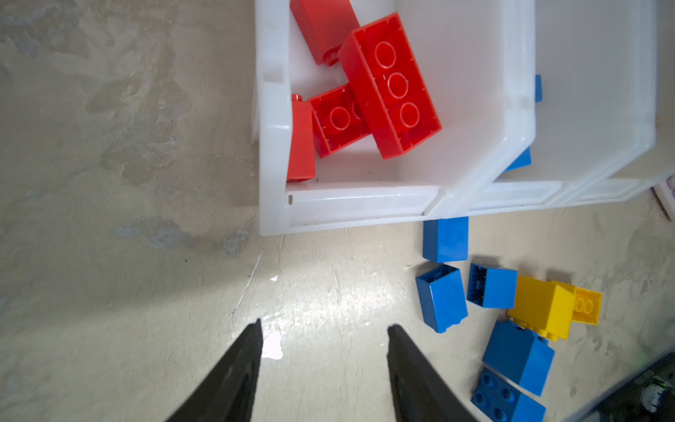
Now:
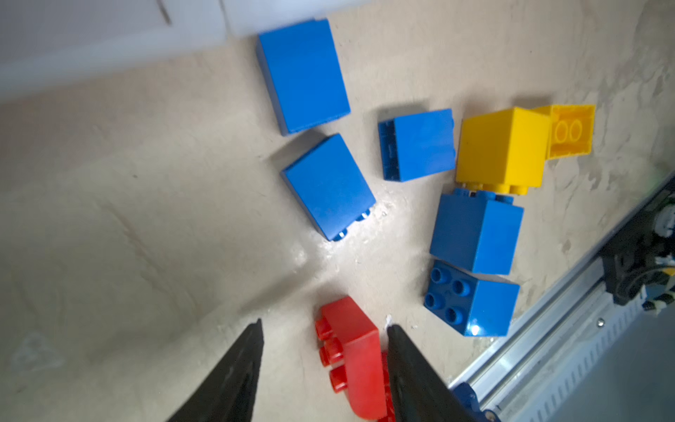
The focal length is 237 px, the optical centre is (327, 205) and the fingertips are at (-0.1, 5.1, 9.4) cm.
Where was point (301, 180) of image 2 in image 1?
[435, 291]
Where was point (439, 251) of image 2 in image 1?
[491, 362]
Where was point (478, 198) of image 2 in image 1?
[527, 334]
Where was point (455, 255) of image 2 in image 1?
[505, 369]
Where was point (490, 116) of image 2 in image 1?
[539, 282]
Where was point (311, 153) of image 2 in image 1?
[444, 277]
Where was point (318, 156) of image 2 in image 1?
[446, 280]
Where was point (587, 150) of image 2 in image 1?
[596, 322]
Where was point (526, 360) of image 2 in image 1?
out of view
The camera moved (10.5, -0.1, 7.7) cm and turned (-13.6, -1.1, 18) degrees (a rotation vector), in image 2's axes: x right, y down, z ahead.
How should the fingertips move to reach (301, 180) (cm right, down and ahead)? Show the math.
In image 1: (435, 291)
Lens distortion: small
With the camera's turn undone = (435, 291) rotated by (13.6, 1.1, -18) degrees = (448, 196)
Shift in x = 448 - 301 = 147 px
Pixels from centre = 448 - 327 = 121 px
Depth = (focal length * move right - pixels from centre * move ahead) / shift = (237 * 10.5 - 121 * 7.7) / 147 = (2488.5 - 931.7) / 147 = 1556.8 / 147 = 10.6 cm
Right of the camera = (x - centre x) * depth / focal length = (301 - 327) * 10.6 / 237 = -1.2 cm
Down from the camera = (y - centre y) * depth / focal length = (180 - 205) * 10.6 / 237 = -1.1 cm
Offset = (right, down, depth) - fingertips = (-1.2, -1.1, 10.6) - (-0.1, 5.1, 9.4) = (-1.1, -6.2, 1.2) cm
Would closing now pinch that exact spot? no
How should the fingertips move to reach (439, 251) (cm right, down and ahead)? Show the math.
In image 1: (491, 362)
Lens distortion: small
With the camera's turn undone = (491, 362) rotated by (13.6, 1.1, -18) degrees = (511, 242)
Shift in x = 511 - 439 = 72 px
Pixels from centre = 511 - 327 = 184 px
Depth = (focal length * move right - pixels from centre * move ahead) / shift = (237 * 10.5 - 184 * 7.7) / 72 = (2488.5 - 1416.8) / 72 = 1071.7 / 72 = 14.9 cm
Right of the camera ≈ 7.1 cm
Down from the camera ≈ 2.7 cm
Offset = (right, down, depth) - fingertips = (7.1, 2.7, 14.9) - (-0.1, 5.1, 9.4) = (7.2, -2.4, 5.5) cm
Would closing now pinch that exact spot? no
